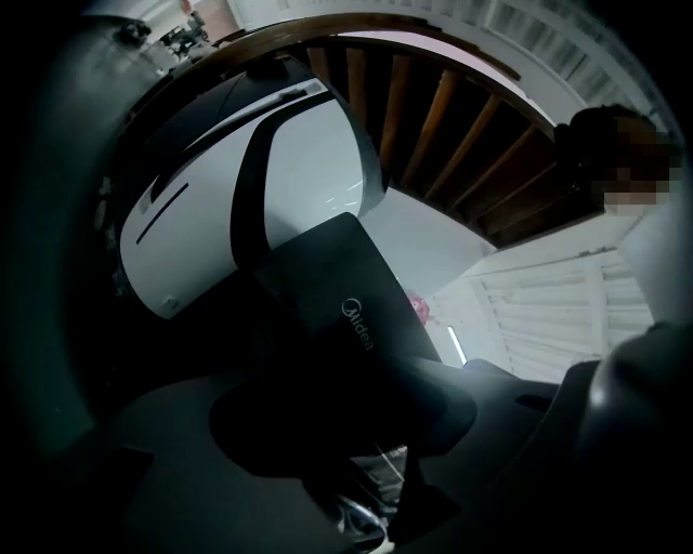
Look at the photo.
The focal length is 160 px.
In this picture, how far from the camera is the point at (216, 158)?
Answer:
approximately 304 mm
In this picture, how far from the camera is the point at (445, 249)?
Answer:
approximately 1701 mm
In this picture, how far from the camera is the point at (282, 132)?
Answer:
approximately 322 mm
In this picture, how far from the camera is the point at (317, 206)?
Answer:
approximately 419 mm
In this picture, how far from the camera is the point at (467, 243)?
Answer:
approximately 1693 mm
